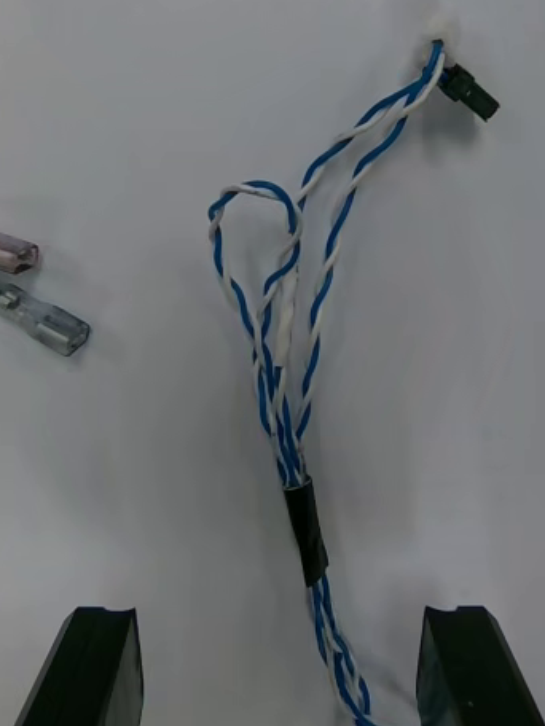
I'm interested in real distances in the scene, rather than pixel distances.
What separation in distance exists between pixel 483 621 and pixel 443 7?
0.324 feet

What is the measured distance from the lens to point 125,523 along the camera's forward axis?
0.127 m

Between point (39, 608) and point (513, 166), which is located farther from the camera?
point (39, 608)

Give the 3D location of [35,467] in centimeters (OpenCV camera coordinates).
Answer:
(-4.6, 2.0, 12.5)

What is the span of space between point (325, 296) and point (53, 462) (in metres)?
0.062

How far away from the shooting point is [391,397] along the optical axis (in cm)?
11.7

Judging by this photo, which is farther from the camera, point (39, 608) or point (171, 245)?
point (39, 608)

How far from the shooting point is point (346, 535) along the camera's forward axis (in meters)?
0.125

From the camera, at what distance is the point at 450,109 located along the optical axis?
10.2 cm

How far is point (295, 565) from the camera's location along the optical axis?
0.127m

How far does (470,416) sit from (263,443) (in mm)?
39

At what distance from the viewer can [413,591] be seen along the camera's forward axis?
12.7 cm

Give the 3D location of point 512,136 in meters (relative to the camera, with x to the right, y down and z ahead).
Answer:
(0.040, -0.038, 0.103)

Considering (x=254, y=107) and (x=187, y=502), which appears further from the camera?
(x=187, y=502)

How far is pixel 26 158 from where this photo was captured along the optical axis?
0.108 metres

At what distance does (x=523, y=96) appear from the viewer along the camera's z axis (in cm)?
10.1

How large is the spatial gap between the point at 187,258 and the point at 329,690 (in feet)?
0.308
